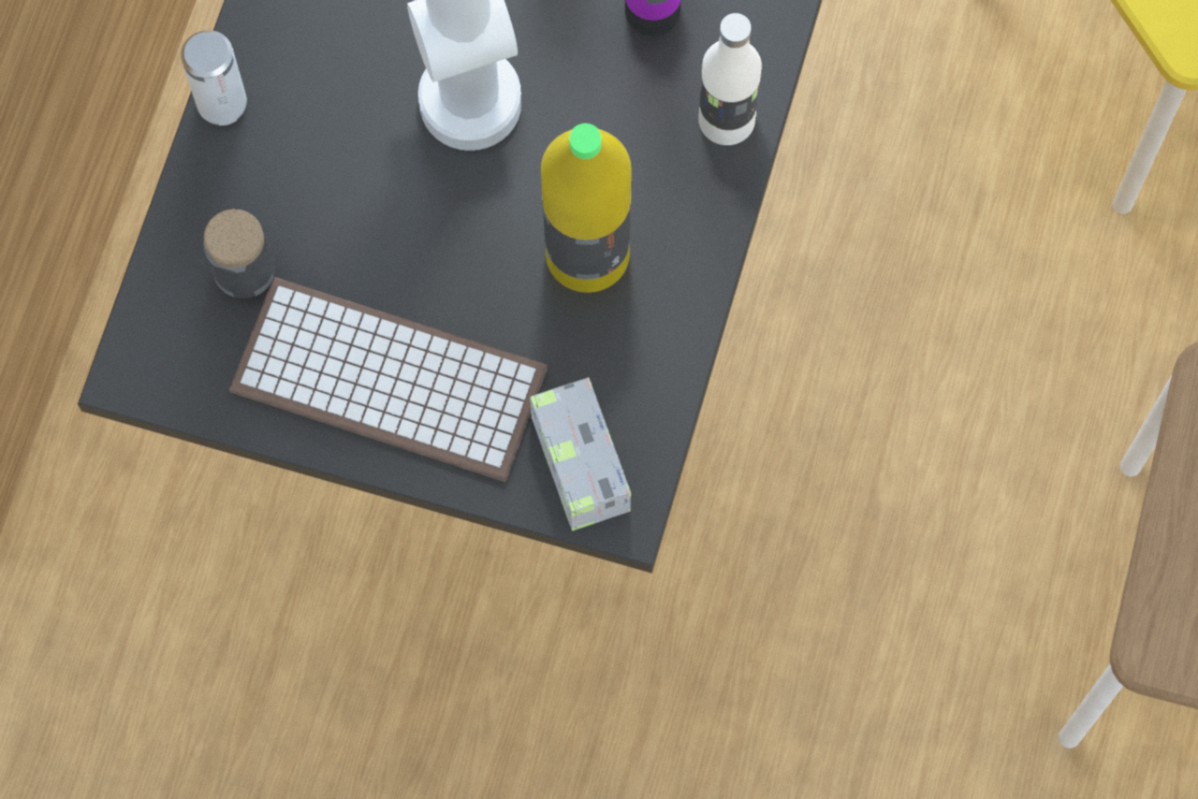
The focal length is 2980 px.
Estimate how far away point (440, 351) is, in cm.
306.8
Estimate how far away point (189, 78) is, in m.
3.061
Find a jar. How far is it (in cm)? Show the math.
Location: (239, 254)
Opposite edges: (209, 263), (268, 244)
Size in pixels = sqrt((268 - 209)**2 + (263 - 244)**2) = 62 px
Real size ~ 6.2 cm
Distance from the camera = focal length * real size / size in pixels = 2980 * 6.2 / 62 = 298.0 cm
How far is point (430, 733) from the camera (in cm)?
387.7
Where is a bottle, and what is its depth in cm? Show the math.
Location: (586, 208)
Opposite edges: (543, 208), (630, 208)
Size in pixels = 630 - 543 = 87 px
Real size ~ 8.6 cm
Distance from the camera = focal length * real size / size in pixels = 2980 * 8.6 / 87 = 294.6 cm
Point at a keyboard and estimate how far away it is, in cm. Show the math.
Location: (388, 379)
Opposite edges: (252, 334), (526, 423)
Size in pixels = sqrt((526 - 252)**2 + (423 - 334)**2) = 288 px
Real size ~ 29.9 cm
Distance from the camera = focal length * real size / size in pixels = 2980 * 29.9 / 288 = 309.4 cm
